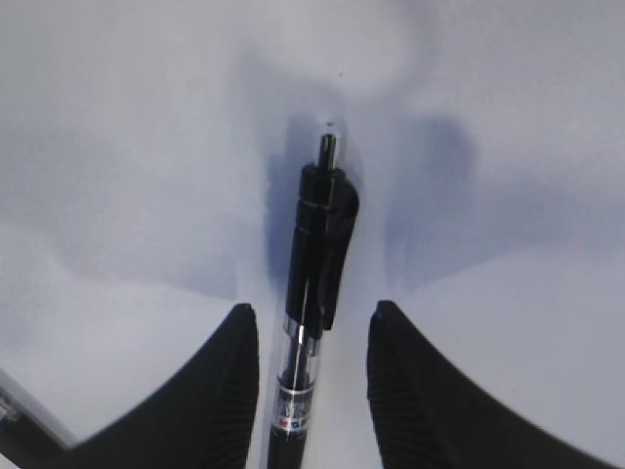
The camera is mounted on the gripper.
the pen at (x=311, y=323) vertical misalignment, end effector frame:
Down: 0.9 centimeters
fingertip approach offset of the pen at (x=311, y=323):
0.9 centimeters
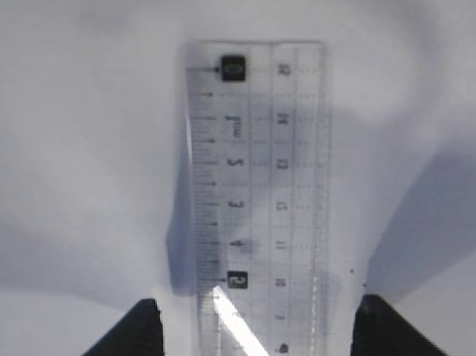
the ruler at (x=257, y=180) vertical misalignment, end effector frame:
Up: 3.3 centimeters
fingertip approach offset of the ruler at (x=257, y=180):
0.6 centimeters
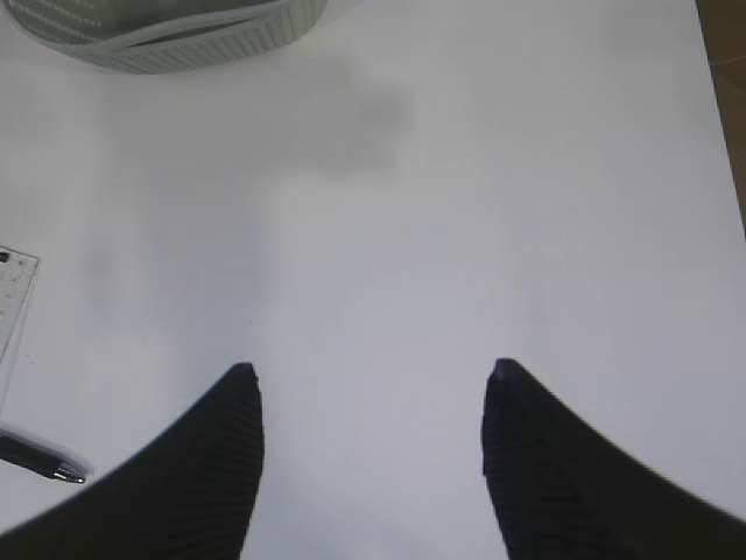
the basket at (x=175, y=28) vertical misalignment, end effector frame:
Up: 6.1 centimeters
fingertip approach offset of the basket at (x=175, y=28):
15.3 centimeters
